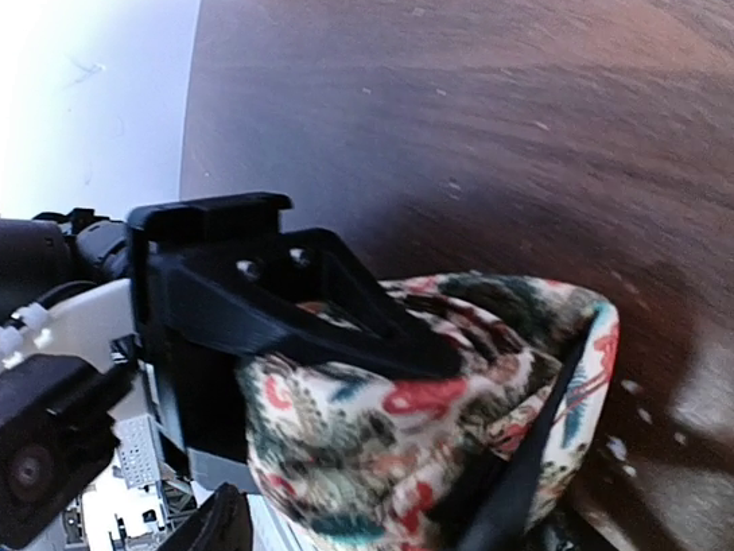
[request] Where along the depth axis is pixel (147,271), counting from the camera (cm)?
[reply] Somewhere near 12.7 centimetres.
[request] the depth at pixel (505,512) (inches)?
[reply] Close to 3.0 inches.
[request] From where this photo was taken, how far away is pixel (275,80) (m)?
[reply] Somewhere near 0.255 metres.
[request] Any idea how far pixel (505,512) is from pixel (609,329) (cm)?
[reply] Close to 4.1 centimetres.
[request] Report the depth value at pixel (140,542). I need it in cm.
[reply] 269.7 centimetres.
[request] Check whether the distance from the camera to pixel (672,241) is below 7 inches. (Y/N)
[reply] Y.
